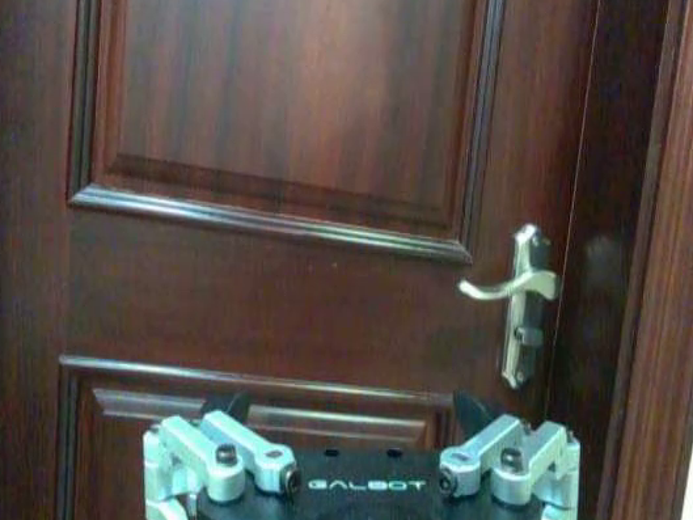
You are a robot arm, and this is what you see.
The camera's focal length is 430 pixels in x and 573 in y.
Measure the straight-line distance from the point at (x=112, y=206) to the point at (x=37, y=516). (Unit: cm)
~28.6 cm
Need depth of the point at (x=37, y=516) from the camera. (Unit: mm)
~483 mm
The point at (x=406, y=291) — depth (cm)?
~51.7 cm
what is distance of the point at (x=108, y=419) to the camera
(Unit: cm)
~48.3 cm
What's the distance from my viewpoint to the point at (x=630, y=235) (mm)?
~451 mm
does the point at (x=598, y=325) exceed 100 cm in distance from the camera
No
